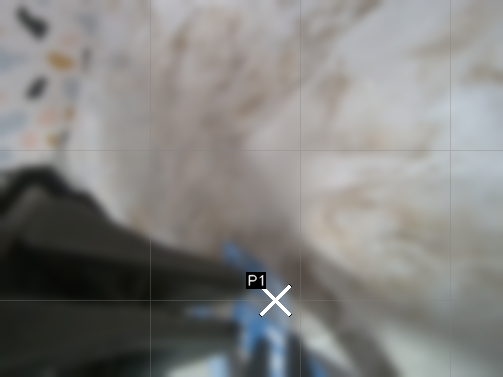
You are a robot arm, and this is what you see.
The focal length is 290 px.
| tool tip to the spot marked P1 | 35 millimeters |
